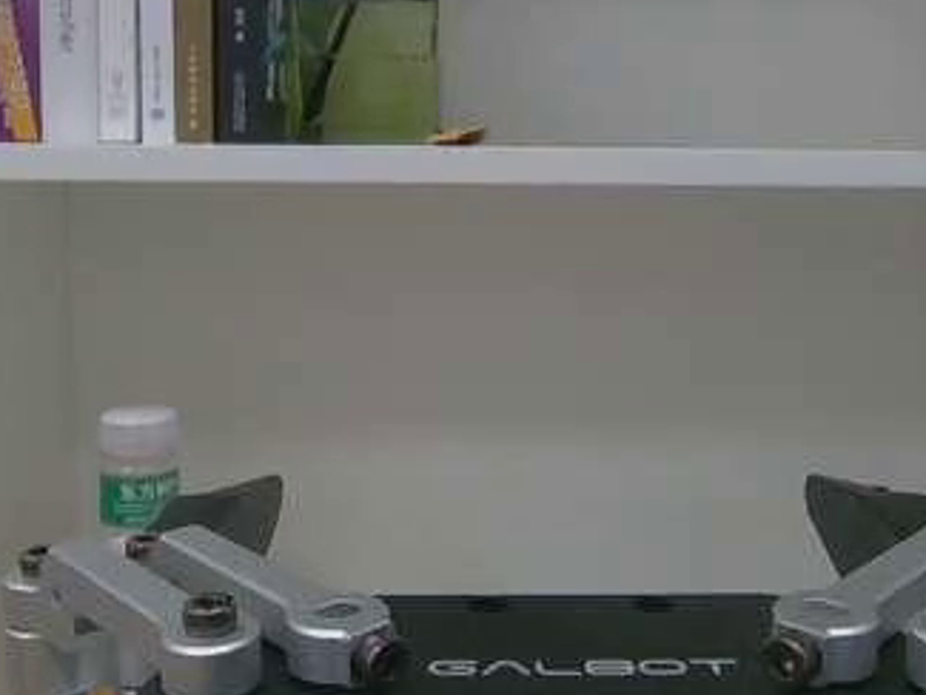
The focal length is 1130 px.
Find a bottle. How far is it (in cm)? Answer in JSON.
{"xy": [138, 437], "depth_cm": 58.1}
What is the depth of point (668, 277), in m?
0.808
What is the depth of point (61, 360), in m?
0.766
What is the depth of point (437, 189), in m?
0.765
